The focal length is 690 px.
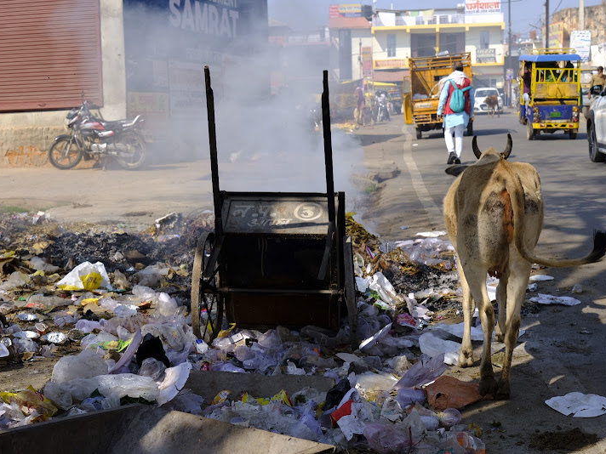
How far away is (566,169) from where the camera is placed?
12296mm

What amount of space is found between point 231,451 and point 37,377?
1790 mm

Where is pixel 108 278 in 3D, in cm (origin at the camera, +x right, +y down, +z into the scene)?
(-171, 45, 606)

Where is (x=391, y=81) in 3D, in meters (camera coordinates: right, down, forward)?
(8.22, -13.61, 63.83)

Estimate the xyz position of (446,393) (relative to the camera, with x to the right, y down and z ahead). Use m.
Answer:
(0.72, 0.84, 3.44)

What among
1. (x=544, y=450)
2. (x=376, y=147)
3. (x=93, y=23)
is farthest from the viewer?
(x=376, y=147)

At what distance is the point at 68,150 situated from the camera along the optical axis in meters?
15.2

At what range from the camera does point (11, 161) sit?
16.1m

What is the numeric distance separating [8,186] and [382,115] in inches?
1132

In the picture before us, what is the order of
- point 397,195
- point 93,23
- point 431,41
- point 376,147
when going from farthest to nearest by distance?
point 431,41 > point 376,147 > point 93,23 > point 397,195

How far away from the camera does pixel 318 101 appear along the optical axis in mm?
26071

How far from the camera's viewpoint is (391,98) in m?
50.0

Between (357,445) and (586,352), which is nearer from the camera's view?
(357,445)

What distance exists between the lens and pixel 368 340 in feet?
14.1

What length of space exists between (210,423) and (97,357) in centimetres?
120

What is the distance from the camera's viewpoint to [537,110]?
729 inches

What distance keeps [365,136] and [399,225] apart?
17782 millimetres

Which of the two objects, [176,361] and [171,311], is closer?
[176,361]

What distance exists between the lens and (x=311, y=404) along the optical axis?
10.9ft

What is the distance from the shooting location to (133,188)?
39.8ft

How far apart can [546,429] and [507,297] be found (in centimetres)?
71

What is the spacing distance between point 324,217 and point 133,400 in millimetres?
1630

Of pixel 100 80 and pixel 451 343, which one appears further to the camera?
pixel 100 80
